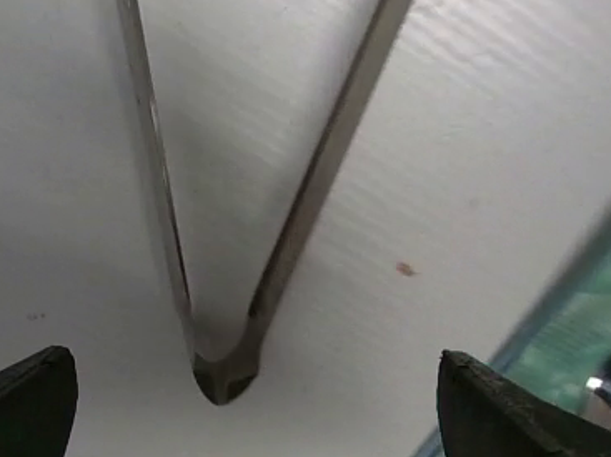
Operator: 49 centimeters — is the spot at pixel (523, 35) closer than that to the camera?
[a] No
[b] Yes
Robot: b
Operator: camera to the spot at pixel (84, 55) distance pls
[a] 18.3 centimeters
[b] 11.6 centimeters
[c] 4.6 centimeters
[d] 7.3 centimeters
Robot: a
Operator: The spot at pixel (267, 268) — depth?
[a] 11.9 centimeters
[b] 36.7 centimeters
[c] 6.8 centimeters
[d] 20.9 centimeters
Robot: d
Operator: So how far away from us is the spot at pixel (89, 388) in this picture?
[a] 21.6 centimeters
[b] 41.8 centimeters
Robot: a
